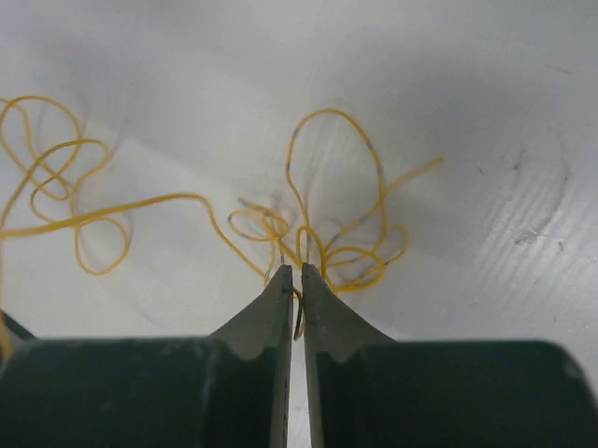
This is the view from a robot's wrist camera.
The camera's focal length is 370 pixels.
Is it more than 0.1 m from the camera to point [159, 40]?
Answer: yes
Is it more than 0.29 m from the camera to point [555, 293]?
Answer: no
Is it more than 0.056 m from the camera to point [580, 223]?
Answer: yes
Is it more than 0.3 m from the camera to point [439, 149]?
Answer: no
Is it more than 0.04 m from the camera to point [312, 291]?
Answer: yes
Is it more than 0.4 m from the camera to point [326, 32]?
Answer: no
